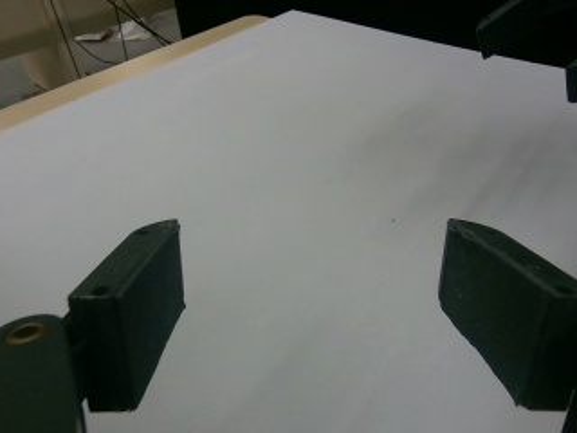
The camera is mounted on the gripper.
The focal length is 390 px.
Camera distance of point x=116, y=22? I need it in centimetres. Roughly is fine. 159 centimetres from the camera.
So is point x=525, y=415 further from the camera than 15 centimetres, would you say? yes
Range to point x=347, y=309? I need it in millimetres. I'd say 239 millimetres.
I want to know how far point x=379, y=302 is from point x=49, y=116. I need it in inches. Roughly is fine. About 15 inches, straight-line.
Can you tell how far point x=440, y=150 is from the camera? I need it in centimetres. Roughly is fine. 36 centimetres from the camera.
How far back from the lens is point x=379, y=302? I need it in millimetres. About 243 millimetres.
